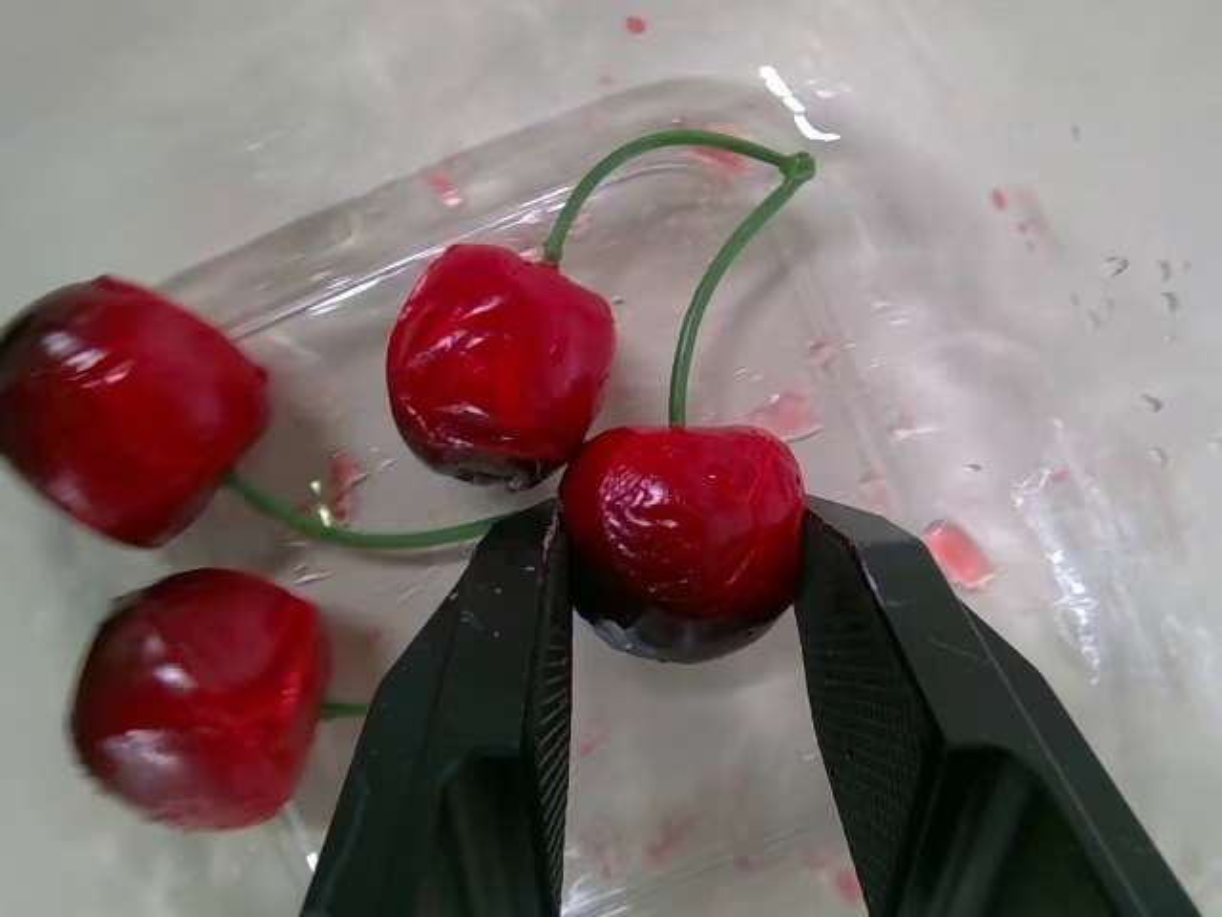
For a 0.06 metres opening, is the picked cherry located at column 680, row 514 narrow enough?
Yes
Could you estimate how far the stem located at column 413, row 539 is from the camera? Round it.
0.11 metres
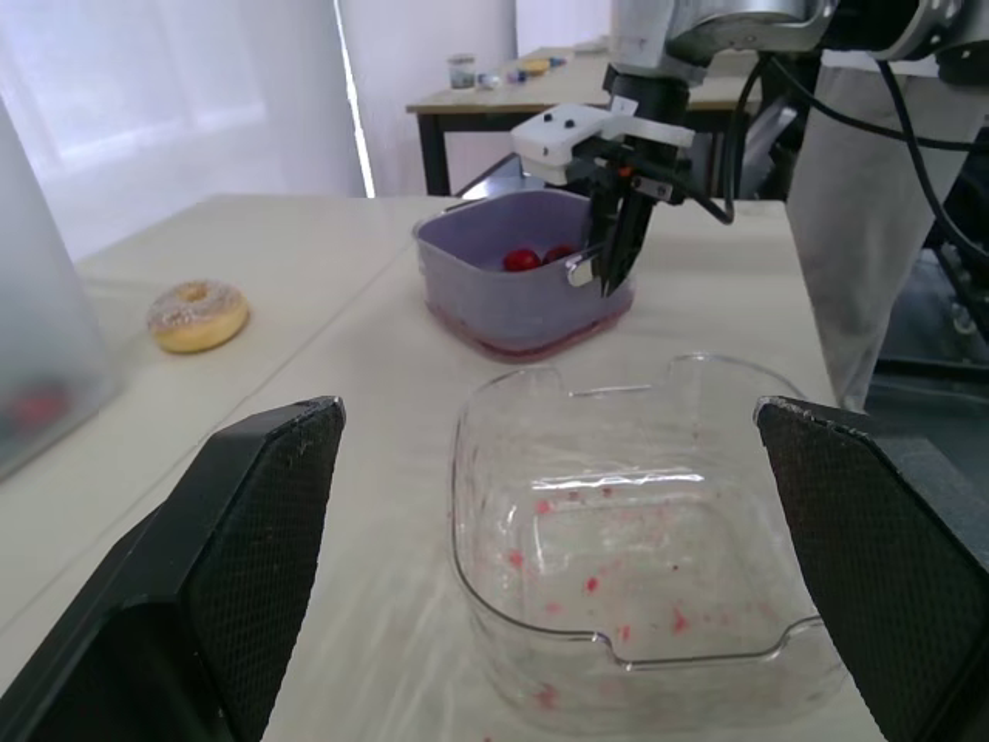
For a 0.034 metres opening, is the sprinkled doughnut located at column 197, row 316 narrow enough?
No
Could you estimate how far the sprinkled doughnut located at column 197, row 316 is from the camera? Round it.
0.49 metres
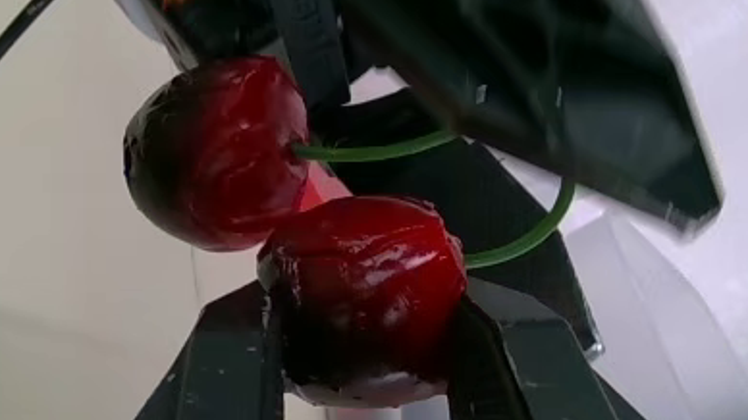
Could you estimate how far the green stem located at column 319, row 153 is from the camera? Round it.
0.11 metres
